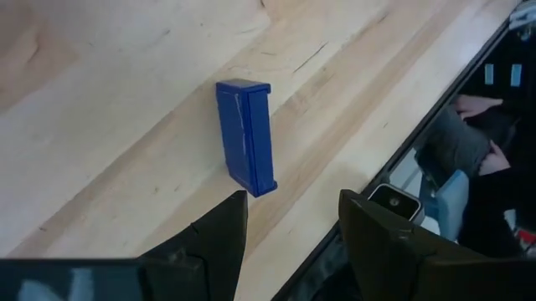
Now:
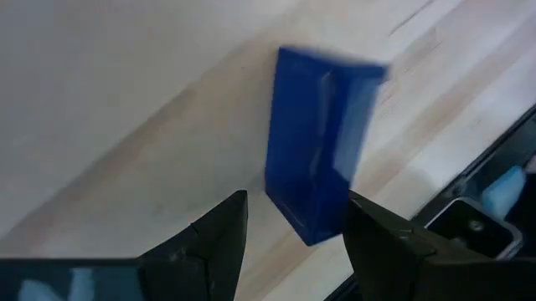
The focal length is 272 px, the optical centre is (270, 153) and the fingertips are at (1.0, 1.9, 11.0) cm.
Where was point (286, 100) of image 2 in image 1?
[226, 114]
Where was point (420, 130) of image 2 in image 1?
[336, 134]
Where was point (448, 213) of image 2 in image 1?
[376, 194]
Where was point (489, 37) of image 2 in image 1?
[370, 68]
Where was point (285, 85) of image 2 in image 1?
[224, 105]
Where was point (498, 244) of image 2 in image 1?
[409, 211]
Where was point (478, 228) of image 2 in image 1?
[396, 203]
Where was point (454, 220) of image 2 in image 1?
[381, 198]
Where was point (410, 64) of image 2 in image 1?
[314, 91]
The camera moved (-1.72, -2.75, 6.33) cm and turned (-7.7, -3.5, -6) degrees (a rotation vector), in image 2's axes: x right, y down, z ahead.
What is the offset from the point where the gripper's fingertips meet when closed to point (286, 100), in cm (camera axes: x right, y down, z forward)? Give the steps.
Match in image 1: (226, 114)
Lens distortion: small
With the camera's turn undone = (226, 114) rotated by (7.7, 3.5, 6) degrees = (248, 73)
Disparity in x = 248 − 286 = -38 px
Pixels from centre = 248 − 270 = -22 px
Depth = (focal length × move right − pixels from centre × move ahead) / disparity = (272 × (-1.72) − (-22) × 6.33) / (-38) = (-467.84 − (-139.26)) / (-38) = -328.58 / (-38) = 8.6 cm
Right of the camera = (x − centre x) × depth / focal length = (286 − 270) × 8.6 / 272 = 0.5 cm
Down from the camera = (y − centre y) × depth / focal length = (100 − 153) × 8.6 / 272 = -1.7 cm
Offset = (right, down, depth) − fingertips = (0.5, -1.7, 8.6) − (1.0, 1.9, 11.0) = (-0.5, -3.6, -2.4) cm
Would closing now pinch that exact spot? no
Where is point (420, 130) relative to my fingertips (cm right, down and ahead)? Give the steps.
Match in image 1: (336, 134)
Lens distortion: small
With the camera's turn undone = (336, 134) rotated by (7.7, 3.5, 6) degrees = (359, 104)
Disparity in x = 359 − 420 = -61 px
Pixels from centre = 359 − 270 = 89 px
Depth = (focal length × move right − pixels from centre × move ahead) / disparity = (272 × (-1.72) − 89 × 6.33) / (-61) = (-467.84 − 563.37) / (-61) = -1031.21 / (-61) = 16.9 cm
Right of the camera = (x − centre x) × depth / focal length = (420 − 270) × 16.9 / 272 = 9.3 cm
Down from the camera = (y − centre y) × depth / focal length = (130 − 153) × 16.9 / 272 = -1.4 cm
Offset = (right, down, depth) − fingertips = (9.3, -1.4, 16.9) − (1.0, 1.9, 11.0) = (8.3, -3.3, 5.9) cm
Would closing now pinch that exact spot? no
